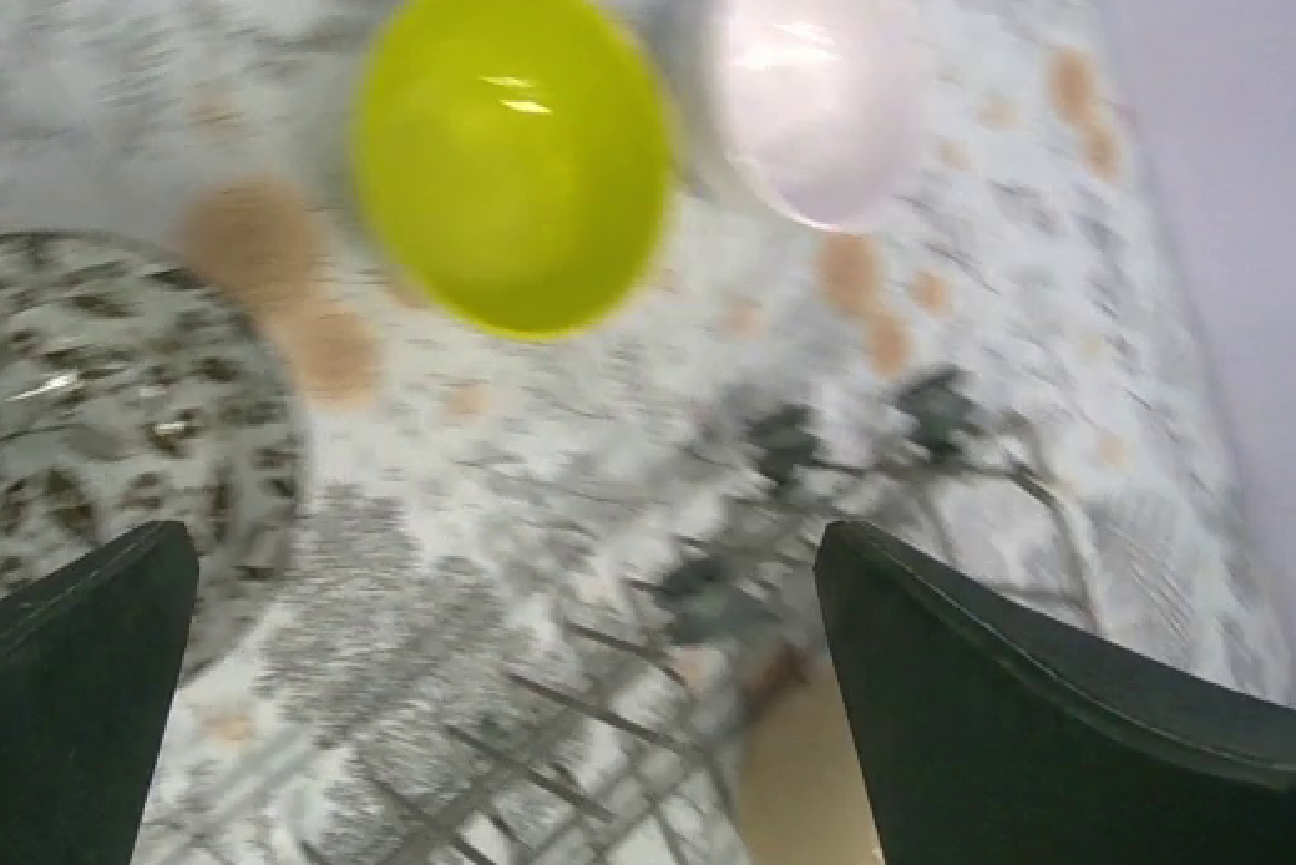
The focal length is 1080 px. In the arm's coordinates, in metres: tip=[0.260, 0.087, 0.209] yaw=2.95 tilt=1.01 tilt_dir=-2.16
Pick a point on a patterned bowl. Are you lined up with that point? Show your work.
Patterned bowl: pixel (43, 395)
Spot straight below the gripper: (176, 470)
Error right in the image ≈ -0.035 m
Error up in the image ≈ 0.022 m
Image right, in the arm's axes = (cos(yaw), sin(yaw)) = (cos(2.95), sin(2.95)) = (-0.982, 0.190)
Image up, in the arm's axes = (-sin(yaw), cos(yaw)) = (-0.190, -0.982)
Move = error right × image right + error up × image up = -0.035 × (-0.982, 0.190) + 0.022 × (-0.190, -0.982) = (0.030, -0.028) m
New position = tip + move = (0.260, 0.087) + (0.030, -0.028) = (0.290, 0.059) m
Distance to move = √(0.030² + (-0.028)²) = 0.041 m
Lined up (within 0.02 m)? 0.041 ≥ 0.02, so no
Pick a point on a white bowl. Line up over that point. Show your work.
White bowl: pixel (798, 83)
Spot straight below the gripper: (176, 470)
Error right in the image ≈ 0.245 m
Error up in the image ≈ 0.153 m
Image right, in the arm's axes = (cos(yaw), sin(yaw)) = (cos(2.95), sin(2.95)) = (-0.982, 0.190)
Image up, in the arm's axes = (-sin(yaw), cos(yaw)) = (-0.190, -0.982)
Move = error right × image right + error up × image up = 0.245 × (-0.982, 0.190) + 0.153 × (-0.190, -0.982) = (-0.270, -0.104) m
New position = tip + move = (0.260, 0.087) + (-0.270, -0.104) = (-0.010, -0.017) m
Distance to move = √((-0.270)² + (-0.104)²) = 0.289 m
Lined up before moving (within 0.02 m)? 0.289 ≥ 0.02, so no
